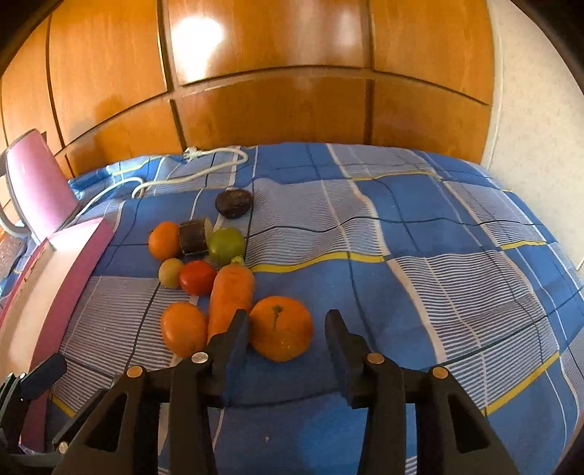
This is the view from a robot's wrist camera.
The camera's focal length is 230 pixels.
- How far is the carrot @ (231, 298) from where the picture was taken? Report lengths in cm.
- approximately 13.6 cm
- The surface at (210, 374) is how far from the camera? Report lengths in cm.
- approximately 6.9 cm
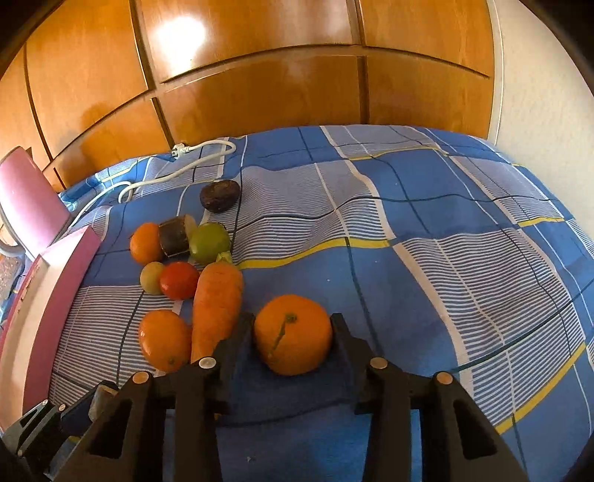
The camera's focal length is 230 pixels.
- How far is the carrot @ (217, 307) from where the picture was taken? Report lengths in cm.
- approximately 11.6 cm
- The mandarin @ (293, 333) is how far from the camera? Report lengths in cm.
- approximately 9.5 cm
